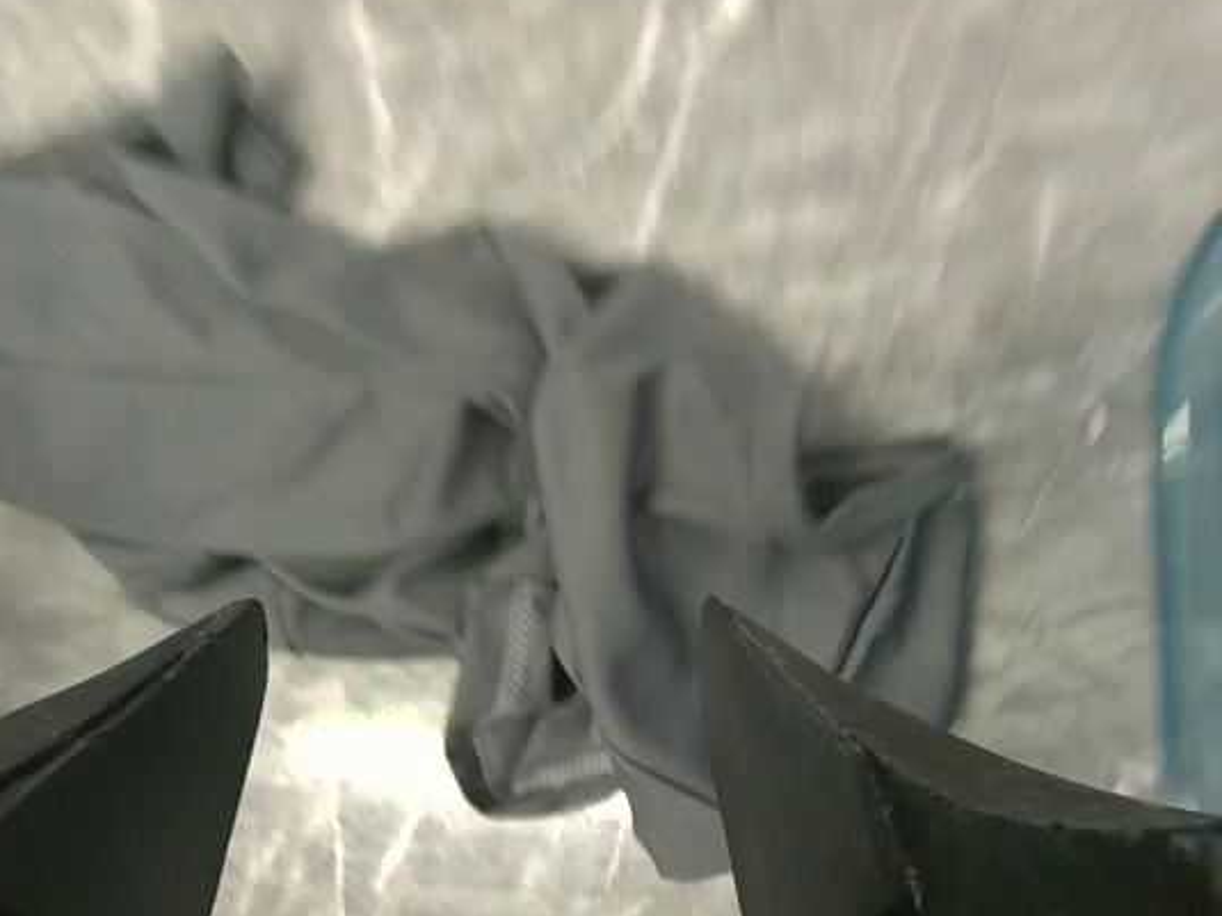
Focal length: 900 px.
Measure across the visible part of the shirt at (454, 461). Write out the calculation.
Physical size: about 17.4 cm
Endpoints: (339, 653), (576, 260)
Size in pixels = sqrt((576 - 339)^2 + (653 - 260)^2) = 459 px
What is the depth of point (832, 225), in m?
0.294
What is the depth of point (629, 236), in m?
0.320
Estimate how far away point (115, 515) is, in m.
0.367
